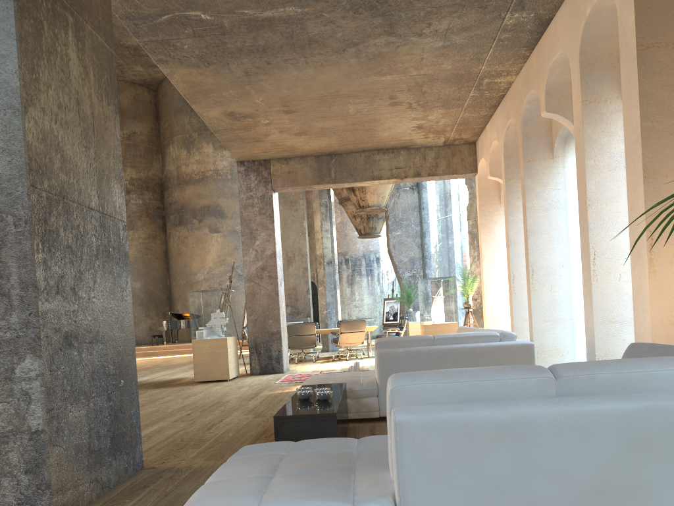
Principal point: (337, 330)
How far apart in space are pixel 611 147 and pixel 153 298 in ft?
73.6

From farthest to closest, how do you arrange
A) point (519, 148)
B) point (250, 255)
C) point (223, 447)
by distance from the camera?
point (250, 255) > point (519, 148) > point (223, 447)

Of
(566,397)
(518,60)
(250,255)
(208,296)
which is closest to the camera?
(566,397)

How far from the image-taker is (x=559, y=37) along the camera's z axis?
581cm

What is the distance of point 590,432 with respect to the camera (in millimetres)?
1678

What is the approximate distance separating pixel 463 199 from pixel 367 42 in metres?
32.8

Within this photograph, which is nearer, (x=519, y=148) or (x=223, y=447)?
(x=223, y=447)

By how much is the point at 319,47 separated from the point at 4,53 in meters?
4.17

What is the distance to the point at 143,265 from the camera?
24.9 meters

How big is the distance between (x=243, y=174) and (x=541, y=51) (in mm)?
5632

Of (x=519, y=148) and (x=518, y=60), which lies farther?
(x=519, y=148)

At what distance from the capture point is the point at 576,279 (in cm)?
2832

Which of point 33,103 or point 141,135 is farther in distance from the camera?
point 141,135

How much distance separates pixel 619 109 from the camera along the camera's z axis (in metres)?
5.33

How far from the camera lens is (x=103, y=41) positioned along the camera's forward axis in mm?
3657

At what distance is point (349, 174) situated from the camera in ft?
33.8

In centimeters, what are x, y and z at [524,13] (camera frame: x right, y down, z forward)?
(188, -318, 580)

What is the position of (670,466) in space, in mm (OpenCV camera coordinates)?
(962, 391, 1669)

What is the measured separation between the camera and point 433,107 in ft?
27.2

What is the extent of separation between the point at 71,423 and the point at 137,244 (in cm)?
2330

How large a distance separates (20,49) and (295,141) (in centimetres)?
698

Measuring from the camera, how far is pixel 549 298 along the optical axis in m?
7.37

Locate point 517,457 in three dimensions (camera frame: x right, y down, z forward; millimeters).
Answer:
(526, 369, 1691)
